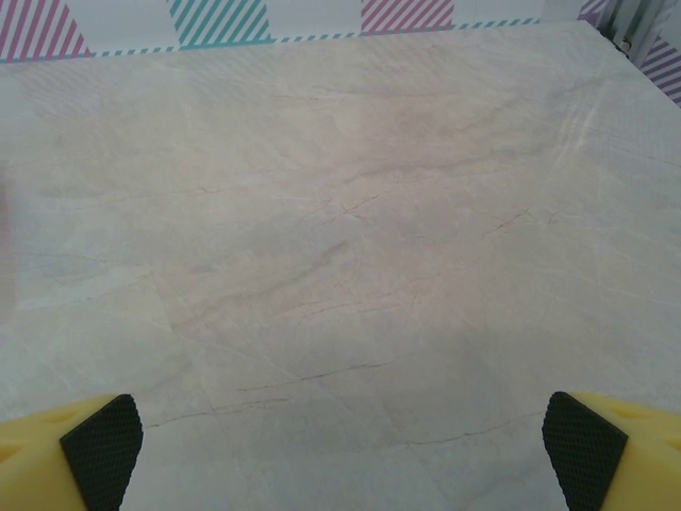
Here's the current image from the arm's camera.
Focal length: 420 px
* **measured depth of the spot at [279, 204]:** 241 mm
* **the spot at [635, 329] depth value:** 182 mm
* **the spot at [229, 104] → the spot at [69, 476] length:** 289 mm
